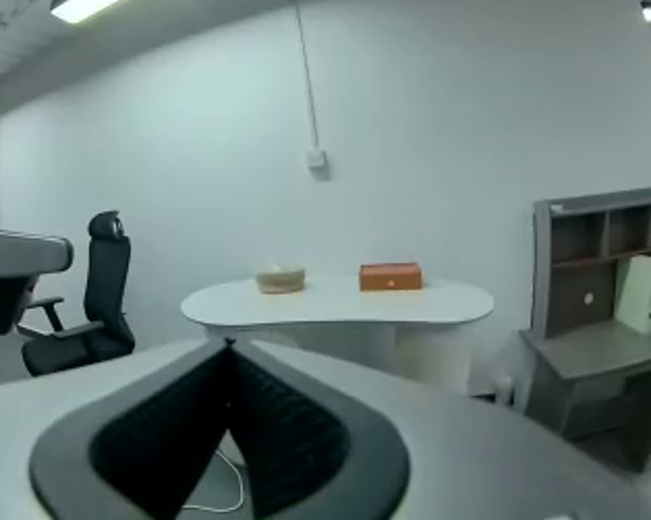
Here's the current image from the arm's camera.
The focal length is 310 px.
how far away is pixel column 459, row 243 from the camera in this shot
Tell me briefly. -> 4.9 ft.
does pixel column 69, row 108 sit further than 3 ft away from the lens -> yes
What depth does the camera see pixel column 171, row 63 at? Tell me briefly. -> It's 4.8 ft away.
